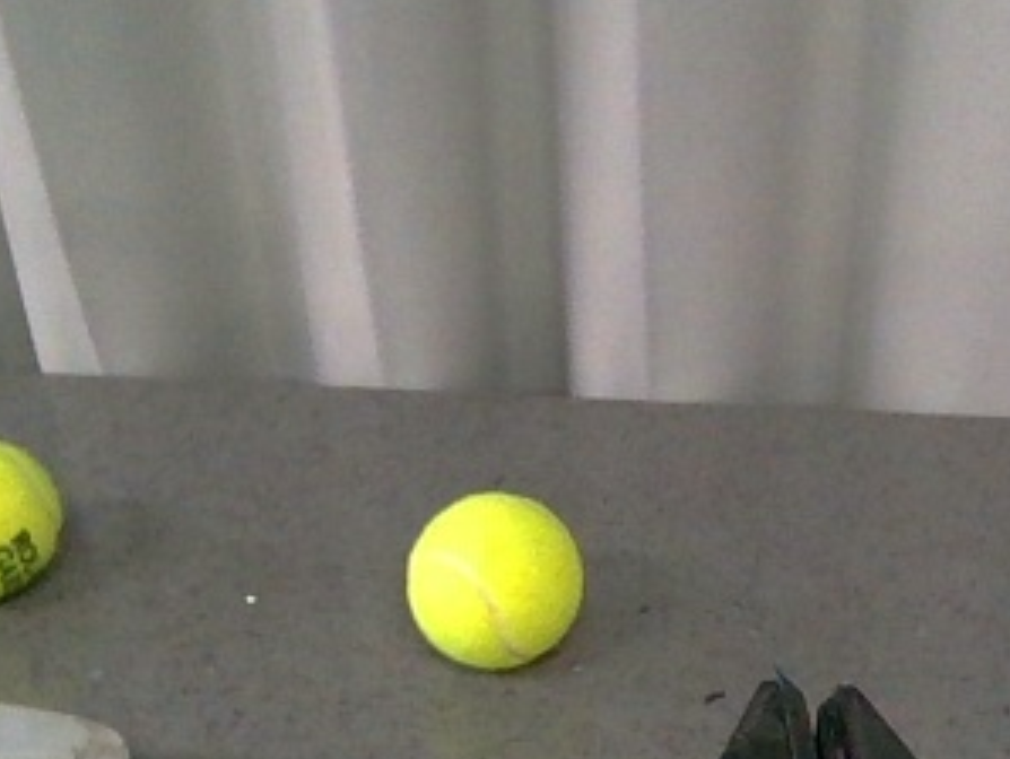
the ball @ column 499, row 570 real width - 6.6 centimetres
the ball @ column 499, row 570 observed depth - 50.2 centimetres
